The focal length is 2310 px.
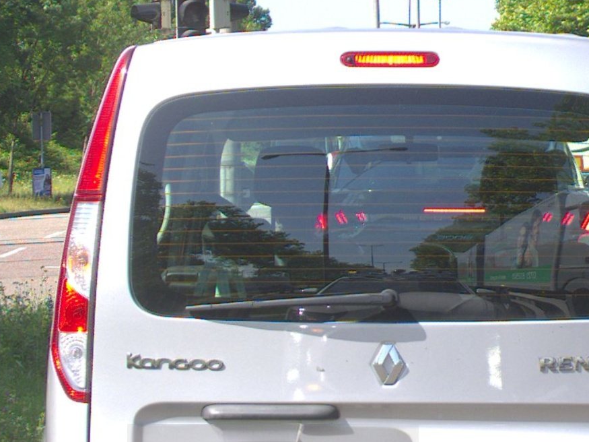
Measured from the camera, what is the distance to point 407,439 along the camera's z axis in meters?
5.37

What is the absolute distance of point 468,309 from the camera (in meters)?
5.25

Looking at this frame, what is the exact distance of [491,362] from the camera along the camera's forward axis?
5321 millimetres

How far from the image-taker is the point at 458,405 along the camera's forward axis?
5324mm

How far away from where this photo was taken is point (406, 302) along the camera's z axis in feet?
17.5

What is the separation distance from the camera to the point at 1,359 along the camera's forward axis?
44.1ft

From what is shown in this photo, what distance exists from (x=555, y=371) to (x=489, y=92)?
66cm

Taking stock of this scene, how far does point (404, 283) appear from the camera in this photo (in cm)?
533

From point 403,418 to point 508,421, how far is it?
0.80 ft

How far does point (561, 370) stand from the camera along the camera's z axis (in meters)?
5.31

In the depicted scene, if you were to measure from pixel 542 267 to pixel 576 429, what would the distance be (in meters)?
1.02

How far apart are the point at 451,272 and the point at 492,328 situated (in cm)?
48

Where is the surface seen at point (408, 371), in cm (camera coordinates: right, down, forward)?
(26, 34, 529)

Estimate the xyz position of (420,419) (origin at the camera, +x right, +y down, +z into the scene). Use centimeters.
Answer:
(29, 45, 531)

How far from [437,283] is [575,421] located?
1.50ft

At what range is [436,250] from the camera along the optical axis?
17.3 feet

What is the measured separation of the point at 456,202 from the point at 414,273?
0.60 m

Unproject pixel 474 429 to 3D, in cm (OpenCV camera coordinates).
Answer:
(42, 48, 536)
